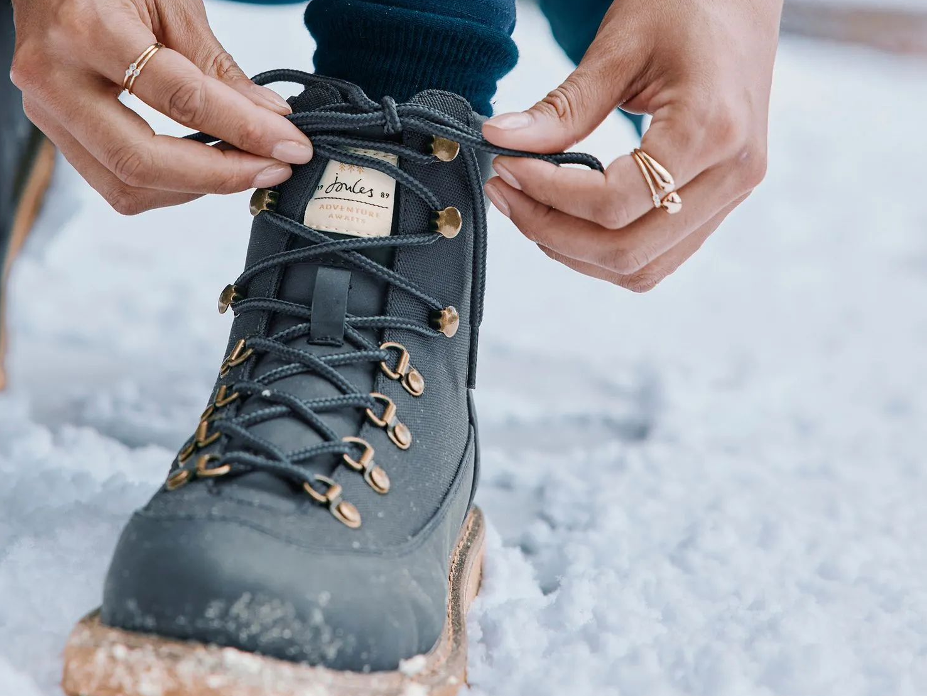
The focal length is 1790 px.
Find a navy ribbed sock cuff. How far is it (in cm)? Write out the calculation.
Position in the image: (407, 49)
Edges: (308, 28), (510, 69)
Size in pixels = √((510 − 308)² + (69 − 28)²) = 206 px
Real size ≈ 6.4 cm
Depth = focal length × real size / size in pixels = 1790 × 6.4 / 206 = 55.6 cm
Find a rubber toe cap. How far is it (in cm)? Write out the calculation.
Position in the image: (276, 594)
Edges: (107, 573), (445, 615)
Size in pixels = √((445 − 107)² + (615 − 573)²) = 341 px
Real size ≈ 9.2 cm
Depth = focal length × real size / size in pixels = 1790 × 9.2 / 341 = 48.3 cm
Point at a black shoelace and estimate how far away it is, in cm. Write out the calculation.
Position in the image: (360, 344)
Edges: (265, 470), (415, 108)
Size in pixels = √((415 − 265)² + (470 − 108)²) = 392 px
Real size ≈ 11.9 cm
Depth = focal length × real size / size in pixels = 1790 × 11.9 / 392 = 54.3 cm
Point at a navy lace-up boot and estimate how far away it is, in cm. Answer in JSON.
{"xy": [321, 444], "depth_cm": 52.0}
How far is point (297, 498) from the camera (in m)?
0.51
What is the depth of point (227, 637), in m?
0.47
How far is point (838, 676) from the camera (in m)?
0.53
